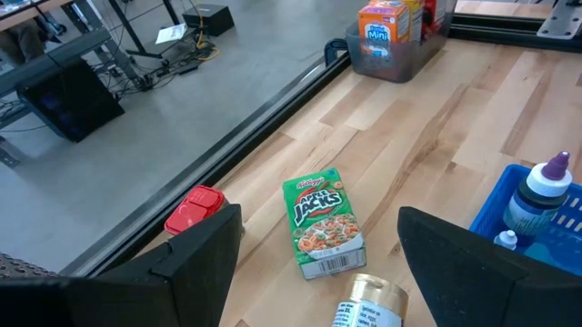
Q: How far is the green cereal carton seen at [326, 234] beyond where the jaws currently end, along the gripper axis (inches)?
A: 7.2 in
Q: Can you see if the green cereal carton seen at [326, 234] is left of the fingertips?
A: nope
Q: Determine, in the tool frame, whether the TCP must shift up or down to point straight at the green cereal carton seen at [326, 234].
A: down
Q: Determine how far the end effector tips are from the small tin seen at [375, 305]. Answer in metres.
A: 0.185 m
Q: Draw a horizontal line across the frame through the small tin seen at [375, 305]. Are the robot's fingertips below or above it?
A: above
